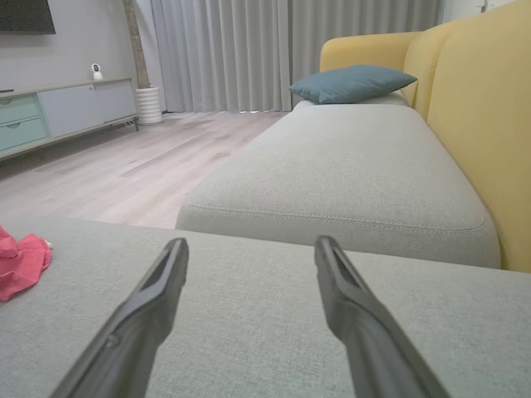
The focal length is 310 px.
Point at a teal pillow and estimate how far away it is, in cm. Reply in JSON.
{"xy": [346, 85], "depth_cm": 144.8}
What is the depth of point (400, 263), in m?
0.334
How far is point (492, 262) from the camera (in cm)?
46.2
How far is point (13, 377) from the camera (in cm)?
22.3
